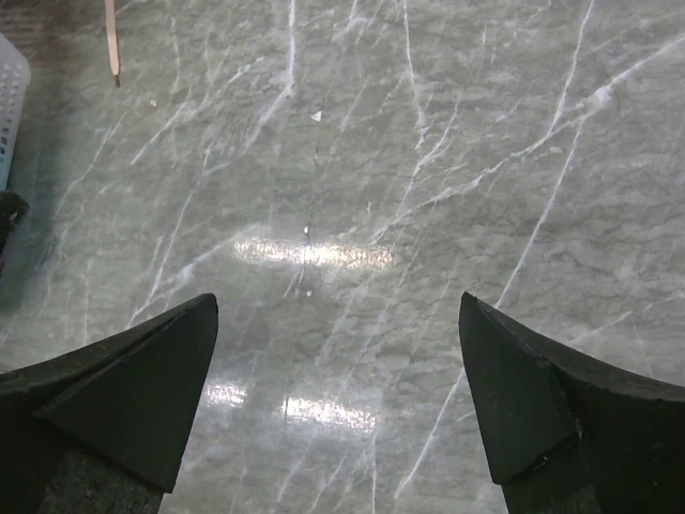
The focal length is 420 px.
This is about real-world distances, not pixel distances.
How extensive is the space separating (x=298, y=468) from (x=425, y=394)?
0.122 meters

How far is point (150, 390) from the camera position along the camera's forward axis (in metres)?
0.101

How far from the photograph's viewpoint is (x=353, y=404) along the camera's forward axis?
339 mm

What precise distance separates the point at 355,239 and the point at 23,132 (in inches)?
15.60

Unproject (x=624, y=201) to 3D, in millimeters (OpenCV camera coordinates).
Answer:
(206, -40, 314)

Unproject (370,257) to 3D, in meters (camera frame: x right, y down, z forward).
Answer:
(0.016, 0.002, 0.352)

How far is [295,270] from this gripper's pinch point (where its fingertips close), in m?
0.220

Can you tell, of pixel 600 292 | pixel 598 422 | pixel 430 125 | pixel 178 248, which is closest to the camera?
pixel 598 422

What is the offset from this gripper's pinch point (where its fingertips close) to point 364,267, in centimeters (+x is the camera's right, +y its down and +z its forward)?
(1.6, -0.8, 20.3)

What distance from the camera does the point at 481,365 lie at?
0.407 feet

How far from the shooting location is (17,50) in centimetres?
44.5

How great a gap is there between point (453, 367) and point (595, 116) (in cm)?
22.6

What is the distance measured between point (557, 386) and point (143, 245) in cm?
40.4

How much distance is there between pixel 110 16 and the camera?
1.470 feet

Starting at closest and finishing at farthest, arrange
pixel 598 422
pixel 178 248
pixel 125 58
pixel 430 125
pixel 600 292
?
pixel 598 422 → pixel 600 292 → pixel 430 125 → pixel 178 248 → pixel 125 58

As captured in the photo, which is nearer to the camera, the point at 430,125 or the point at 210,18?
the point at 430,125

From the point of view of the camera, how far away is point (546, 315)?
316 millimetres

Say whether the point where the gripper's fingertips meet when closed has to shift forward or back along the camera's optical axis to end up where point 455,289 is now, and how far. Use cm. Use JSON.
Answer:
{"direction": "forward", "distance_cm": 18.4}

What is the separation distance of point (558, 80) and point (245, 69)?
0.917ft

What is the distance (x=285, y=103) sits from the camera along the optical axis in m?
0.389

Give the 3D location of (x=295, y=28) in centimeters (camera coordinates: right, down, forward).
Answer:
(-5.2, -21.5, 39.6)

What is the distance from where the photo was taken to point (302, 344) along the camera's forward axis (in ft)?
1.166

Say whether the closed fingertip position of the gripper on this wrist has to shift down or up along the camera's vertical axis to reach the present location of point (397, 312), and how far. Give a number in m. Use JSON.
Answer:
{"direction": "down", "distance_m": 0.028}

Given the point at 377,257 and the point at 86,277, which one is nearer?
the point at 377,257

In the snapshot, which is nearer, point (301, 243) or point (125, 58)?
point (301, 243)

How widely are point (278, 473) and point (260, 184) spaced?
0.249 m

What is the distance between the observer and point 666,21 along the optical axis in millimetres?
323
